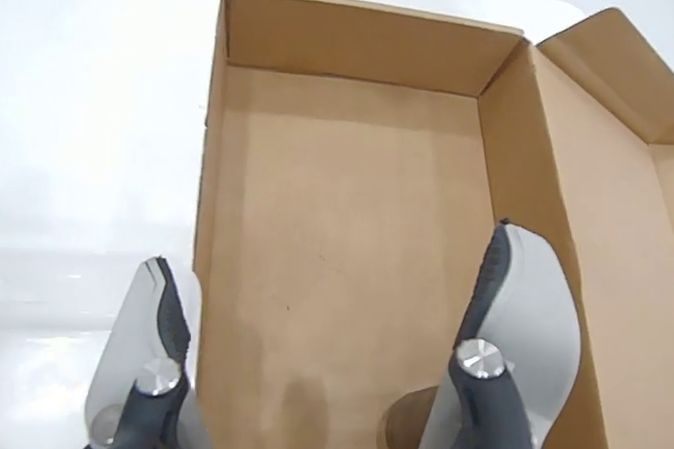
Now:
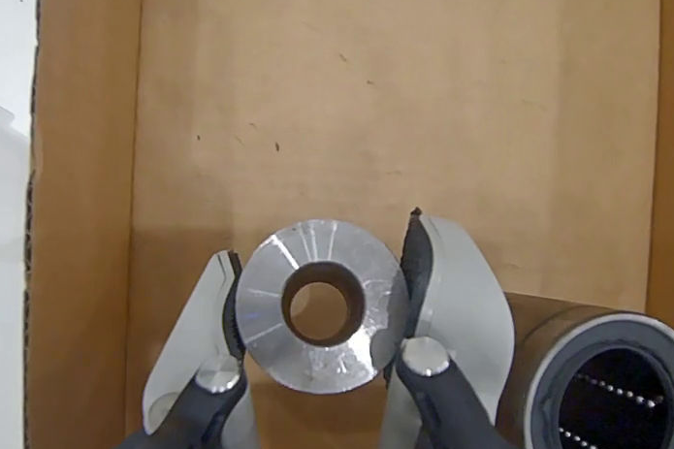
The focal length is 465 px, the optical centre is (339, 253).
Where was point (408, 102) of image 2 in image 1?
[360, 280]
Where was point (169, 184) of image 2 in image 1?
[224, 330]
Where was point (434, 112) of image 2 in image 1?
[375, 285]
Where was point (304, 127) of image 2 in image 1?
[302, 296]
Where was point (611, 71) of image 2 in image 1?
[471, 258]
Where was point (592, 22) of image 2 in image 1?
[457, 234]
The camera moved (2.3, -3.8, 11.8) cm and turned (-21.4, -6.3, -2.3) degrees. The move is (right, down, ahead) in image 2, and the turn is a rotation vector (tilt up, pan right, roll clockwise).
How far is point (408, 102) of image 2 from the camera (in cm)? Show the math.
Same point in image 1: (360, 280)
Lens distortion: small
Without the rotation = (360, 280) rotated by (21.4, 6.3, 2.3) degrees = (417, 102)
Disparity in x = 417 - 408 = 9 px, too small to triangulate
Depth: about 17.2 cm
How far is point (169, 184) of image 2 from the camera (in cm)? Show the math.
Same point in image 1: (224, 330)
Lens distortion: small
Without the rotation = (224, 330) rotated by (21.4, 6.3, 2.3) degrees = (277, 151)
Disparity in x = 277 - 169 = 108 px
Pixels from centre = 277 - 339 = -62 px
Depth = (focal length * move right - pixels from centre * move ahead) / disparity = (465 * 2.3 - (-62) * 11.8) / 108 = (1069.5 - (-731.6)) / 108 = 1801.1 / 108 = 16.7 cm
